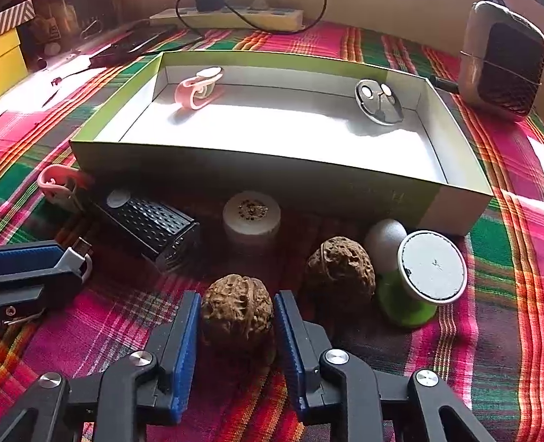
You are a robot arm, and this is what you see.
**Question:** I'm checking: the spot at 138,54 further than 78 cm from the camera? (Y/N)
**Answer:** N.

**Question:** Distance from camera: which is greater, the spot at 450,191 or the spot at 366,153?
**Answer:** The spot at 366,153.

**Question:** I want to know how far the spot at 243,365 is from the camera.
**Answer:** 11.2 cm.

